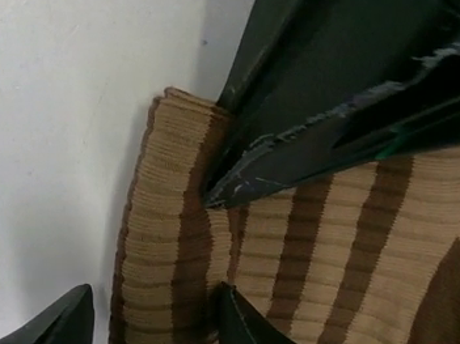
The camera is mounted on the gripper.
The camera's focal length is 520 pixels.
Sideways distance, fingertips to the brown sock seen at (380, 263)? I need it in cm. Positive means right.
7.4
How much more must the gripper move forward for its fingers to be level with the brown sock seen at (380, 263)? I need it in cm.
2.1
